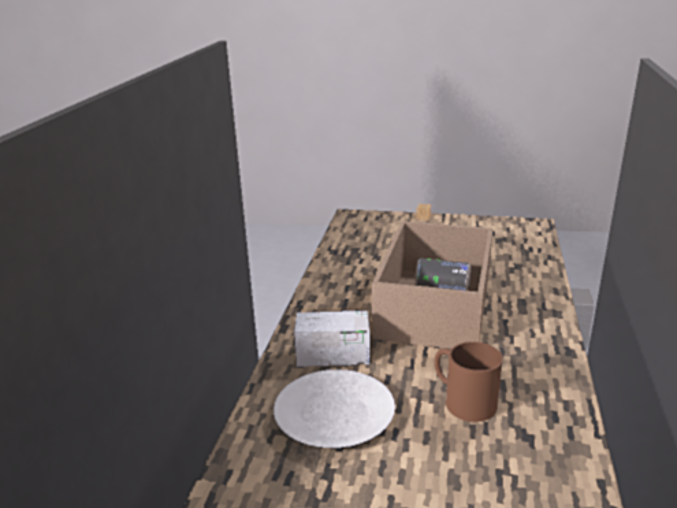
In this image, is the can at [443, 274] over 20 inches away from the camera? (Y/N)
Y
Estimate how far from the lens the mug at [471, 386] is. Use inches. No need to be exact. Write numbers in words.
forty inches
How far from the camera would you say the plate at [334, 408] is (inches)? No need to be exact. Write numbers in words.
forty-two inches
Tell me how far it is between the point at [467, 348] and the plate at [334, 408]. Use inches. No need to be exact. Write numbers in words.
nine inches
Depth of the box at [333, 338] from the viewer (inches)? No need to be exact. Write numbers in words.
forty-six inches
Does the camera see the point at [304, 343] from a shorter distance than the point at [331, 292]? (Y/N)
Y
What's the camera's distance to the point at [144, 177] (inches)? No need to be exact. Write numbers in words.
fifty-two inches
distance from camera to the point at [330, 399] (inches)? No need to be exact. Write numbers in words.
forty-three inches
